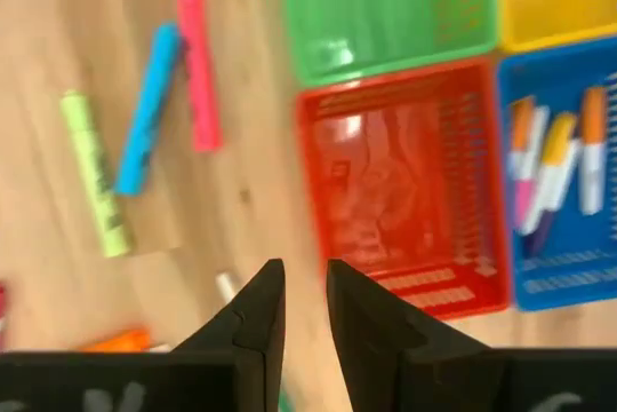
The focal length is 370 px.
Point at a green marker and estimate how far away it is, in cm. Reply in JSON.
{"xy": [74, 103], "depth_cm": 25.6}
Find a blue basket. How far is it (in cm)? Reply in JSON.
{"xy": [579, 272], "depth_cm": 24.6}
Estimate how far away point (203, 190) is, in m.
0.278
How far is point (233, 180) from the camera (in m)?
0.277
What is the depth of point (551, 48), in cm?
20.3
